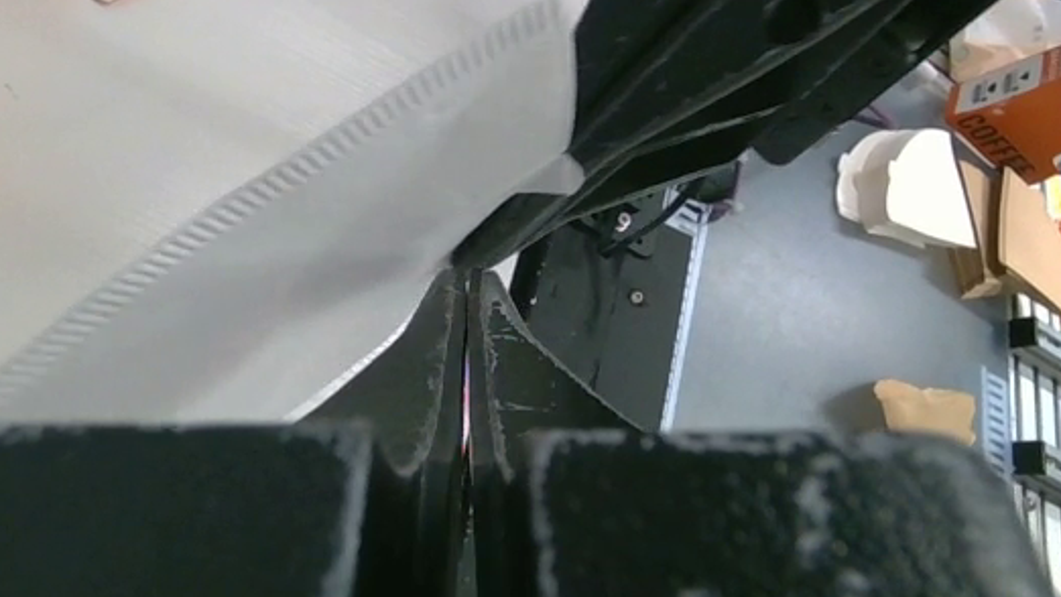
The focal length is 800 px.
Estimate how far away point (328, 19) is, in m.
0.525
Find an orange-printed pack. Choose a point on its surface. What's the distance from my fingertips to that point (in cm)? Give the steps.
Where the fingertips would meet: pixel (466, 285), depth ≈ 14.9 cm
Orange-printed pack: pixel (1027, 112), depth ≈ 75.9 cm
Ahead = object depth - fingertip depth = 75.9 - 14.9 = 61.0 cm
Right of the fingertips ≈ 53.3 cm
Down from the fingertips ≈ -9.3 cm
Distance = √(ahead² + right² + down²) = √(61.0² + 53.3² + (-9.3)²) = 81.5 cm
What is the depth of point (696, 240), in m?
0.609
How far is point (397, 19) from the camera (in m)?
0.551
